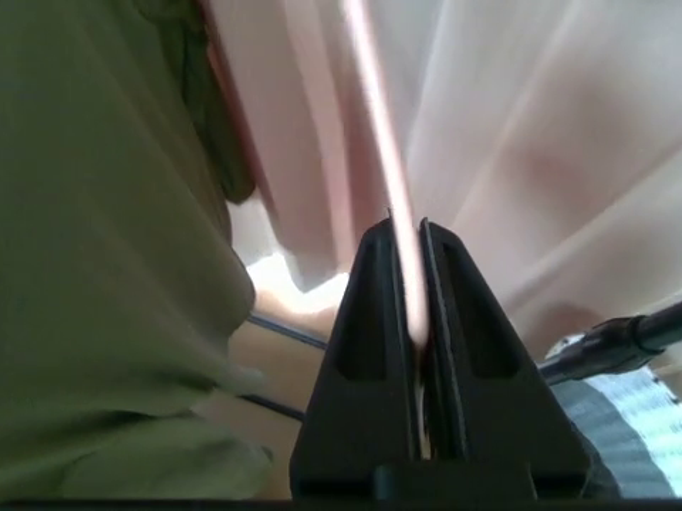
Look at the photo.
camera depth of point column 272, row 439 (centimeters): 98.8
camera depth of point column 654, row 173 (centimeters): 42.1
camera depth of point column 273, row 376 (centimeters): 102.5
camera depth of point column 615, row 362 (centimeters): 28.2
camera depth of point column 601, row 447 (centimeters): 77.9
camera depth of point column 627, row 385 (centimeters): 67.2
